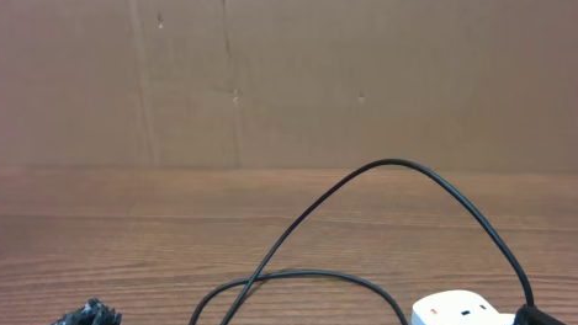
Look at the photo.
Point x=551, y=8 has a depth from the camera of 19.8 inches.
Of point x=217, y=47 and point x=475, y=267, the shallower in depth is point x=475, y=267.
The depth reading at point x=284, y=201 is 21.4 inches.
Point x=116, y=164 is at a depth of 27.5 inches.
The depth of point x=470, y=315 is 11.7 inches.
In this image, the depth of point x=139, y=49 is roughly 24.4 inches.
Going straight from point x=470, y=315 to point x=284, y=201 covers 11.6 inches.
